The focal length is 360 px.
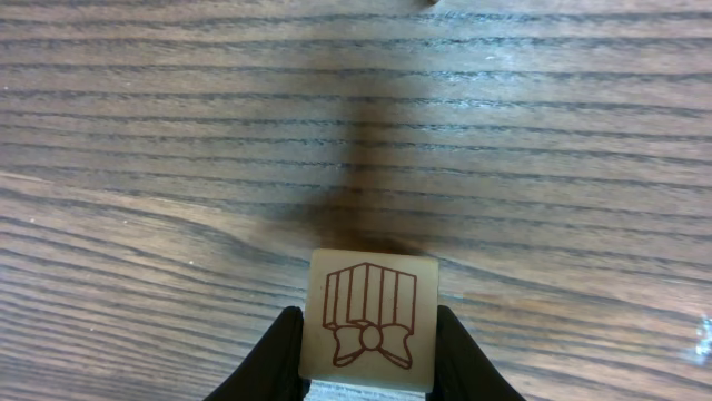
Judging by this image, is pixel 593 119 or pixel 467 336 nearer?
pixel 467 336

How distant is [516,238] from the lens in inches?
4.49

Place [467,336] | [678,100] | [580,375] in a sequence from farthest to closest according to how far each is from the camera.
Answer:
[580,375], [678,100], [467,336]

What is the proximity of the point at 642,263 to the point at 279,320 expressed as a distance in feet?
0.37

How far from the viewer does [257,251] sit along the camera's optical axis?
121 millimetres

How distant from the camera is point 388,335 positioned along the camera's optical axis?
0.08m

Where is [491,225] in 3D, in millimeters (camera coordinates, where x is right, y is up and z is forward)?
(42, -8, 114)

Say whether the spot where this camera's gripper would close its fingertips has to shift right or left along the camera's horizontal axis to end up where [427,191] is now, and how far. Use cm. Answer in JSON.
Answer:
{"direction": "right", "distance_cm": 2.3}

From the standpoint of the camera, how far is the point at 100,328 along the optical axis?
13.1 centimetres

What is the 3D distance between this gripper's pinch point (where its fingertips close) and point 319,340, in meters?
0.01

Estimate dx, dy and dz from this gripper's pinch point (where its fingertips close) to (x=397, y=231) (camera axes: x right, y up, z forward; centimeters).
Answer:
(1.4, 2.4, 2.1)

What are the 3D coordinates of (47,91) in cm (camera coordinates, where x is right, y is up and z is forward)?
(-9.8, 3.5, 11.3)

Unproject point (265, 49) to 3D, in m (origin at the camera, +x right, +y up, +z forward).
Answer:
(-0.027, 0.045, 0.106)

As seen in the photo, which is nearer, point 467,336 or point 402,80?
point 467,336

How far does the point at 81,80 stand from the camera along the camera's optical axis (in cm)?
11.2

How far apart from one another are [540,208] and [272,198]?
8.4 cm

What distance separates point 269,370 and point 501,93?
0.09 metres

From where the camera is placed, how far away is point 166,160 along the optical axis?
0.12m

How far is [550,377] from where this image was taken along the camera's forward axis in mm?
124

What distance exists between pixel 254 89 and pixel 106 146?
5.3cm

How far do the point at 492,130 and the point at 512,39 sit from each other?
1.01 inches

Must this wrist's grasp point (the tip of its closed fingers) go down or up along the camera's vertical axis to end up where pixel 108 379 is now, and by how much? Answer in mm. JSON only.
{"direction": "down", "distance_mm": 34}

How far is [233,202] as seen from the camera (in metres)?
0.12

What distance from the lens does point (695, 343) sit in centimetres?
11.8

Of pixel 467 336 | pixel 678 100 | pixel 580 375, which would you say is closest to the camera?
pixel 467 336

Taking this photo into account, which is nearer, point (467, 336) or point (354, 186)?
point (467, 336)

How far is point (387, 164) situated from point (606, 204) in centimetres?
6.8
